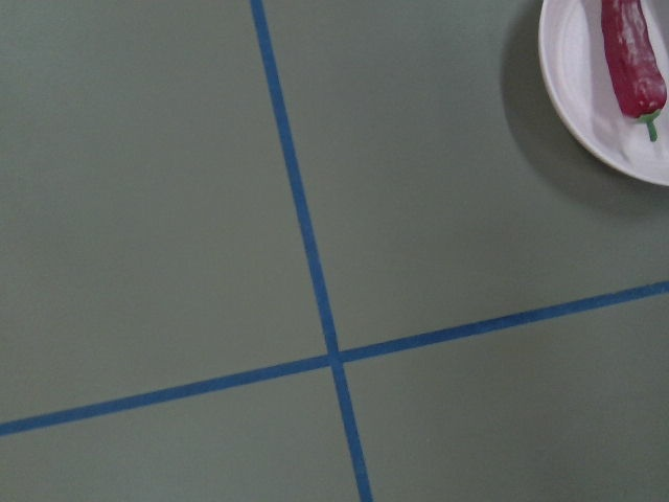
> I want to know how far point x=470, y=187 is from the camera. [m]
0.41
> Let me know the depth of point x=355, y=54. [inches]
16
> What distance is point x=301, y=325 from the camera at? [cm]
40
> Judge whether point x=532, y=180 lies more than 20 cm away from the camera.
Yes.
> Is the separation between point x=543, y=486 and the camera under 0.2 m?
No.
